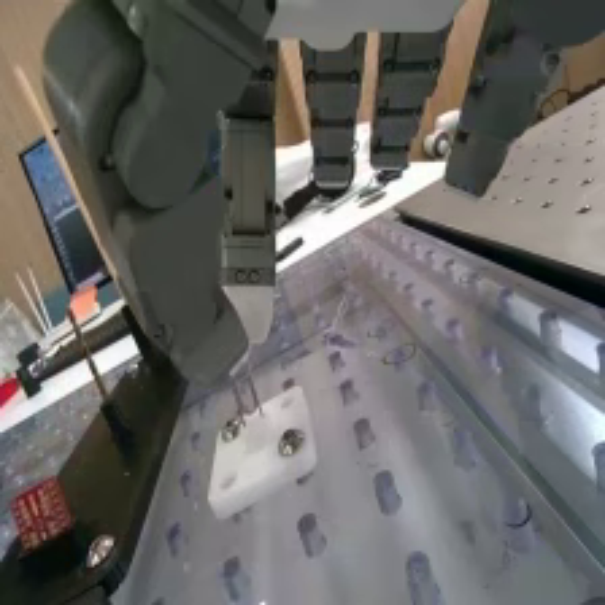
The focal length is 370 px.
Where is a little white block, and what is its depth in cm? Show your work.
Location: (266, 452)
Edges: (211, 476), (310, 420)
Size in pixels = sqrt((310 - 211)**2 + (476 - 420)**2) = 114 px
Real size ~ 4.0 cm
Distance from the camera = focal length * real size / size in pixels = 370 * 4.0 / 114 = 13.0 cm
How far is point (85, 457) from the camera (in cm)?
19.9
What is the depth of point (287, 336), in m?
0.229
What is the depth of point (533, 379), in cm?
11.5
